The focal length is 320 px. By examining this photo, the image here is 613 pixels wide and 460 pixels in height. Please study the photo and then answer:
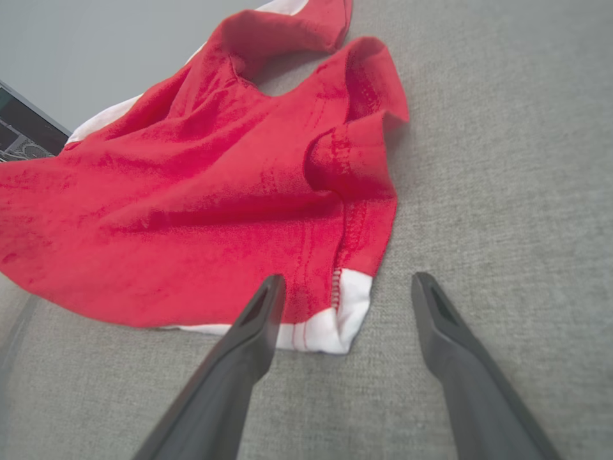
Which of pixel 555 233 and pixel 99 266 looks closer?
pixel 555 233

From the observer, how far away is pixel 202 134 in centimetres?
17.8

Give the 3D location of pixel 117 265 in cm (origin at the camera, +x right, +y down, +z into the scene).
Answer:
(-9.0, 1.7, 16.0)

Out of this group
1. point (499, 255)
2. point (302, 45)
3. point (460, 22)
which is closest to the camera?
point (499, 255)

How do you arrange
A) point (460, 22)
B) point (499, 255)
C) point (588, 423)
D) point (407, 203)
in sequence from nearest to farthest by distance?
point (588, 423) < point (499, 255) < point (407, 203) < point (460, 22)

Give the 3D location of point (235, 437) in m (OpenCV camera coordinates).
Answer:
(-0.015, 0.044, 0.068)

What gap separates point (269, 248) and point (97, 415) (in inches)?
4.40

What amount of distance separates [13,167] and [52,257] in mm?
84

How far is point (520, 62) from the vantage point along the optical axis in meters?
0.107

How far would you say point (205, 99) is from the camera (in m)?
0.175

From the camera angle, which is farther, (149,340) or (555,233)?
(149,340)

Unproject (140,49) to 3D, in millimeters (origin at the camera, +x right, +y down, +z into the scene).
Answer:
(-333, -365, 664)

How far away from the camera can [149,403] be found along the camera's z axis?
130 millimetres

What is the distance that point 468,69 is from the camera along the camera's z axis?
0.394 feet

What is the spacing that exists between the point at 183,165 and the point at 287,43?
0.096 metres

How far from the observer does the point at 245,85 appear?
174 millimetres

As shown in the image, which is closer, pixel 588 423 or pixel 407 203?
pixel 588 423

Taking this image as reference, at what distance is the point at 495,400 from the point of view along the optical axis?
2.22 inches

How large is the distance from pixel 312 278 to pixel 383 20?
0.522 feet

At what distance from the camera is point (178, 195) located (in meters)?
0.144

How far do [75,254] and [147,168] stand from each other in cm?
5.7

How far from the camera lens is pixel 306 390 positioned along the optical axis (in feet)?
0.308

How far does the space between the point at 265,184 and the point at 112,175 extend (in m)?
0.126
